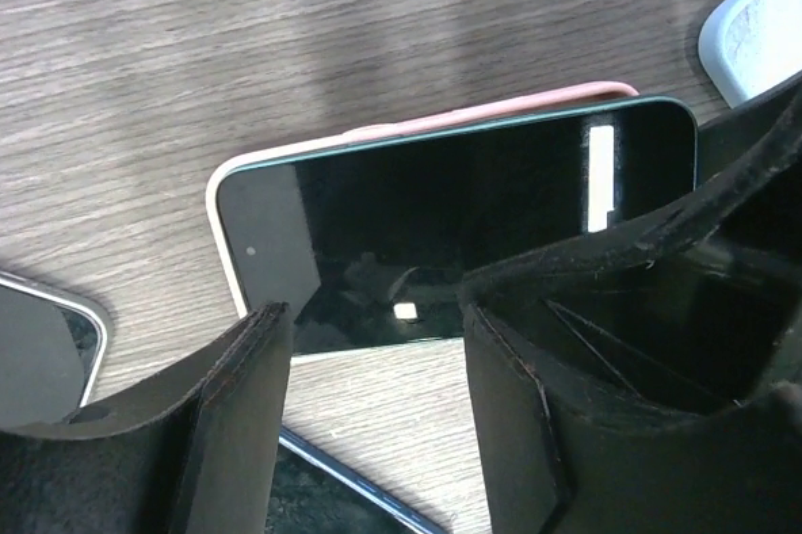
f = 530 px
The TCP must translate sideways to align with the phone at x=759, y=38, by 0.135 m right.
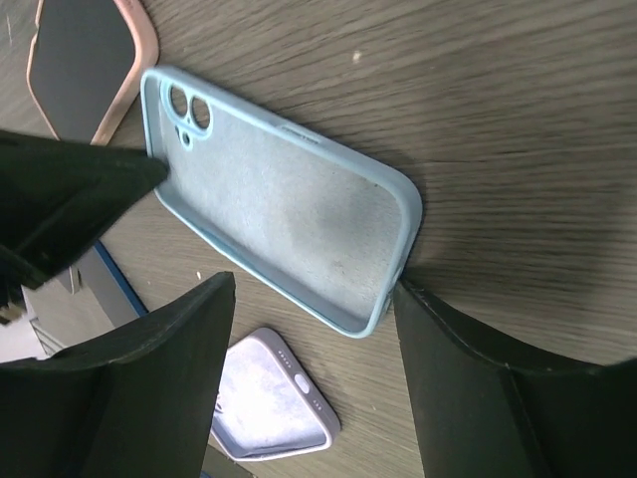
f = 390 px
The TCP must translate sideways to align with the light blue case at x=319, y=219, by 0.003 m right.
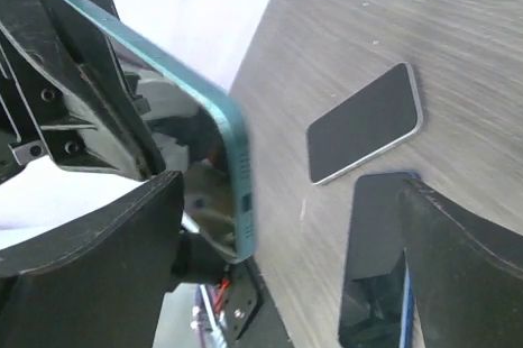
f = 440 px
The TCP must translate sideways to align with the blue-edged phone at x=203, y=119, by 0.026 m left.
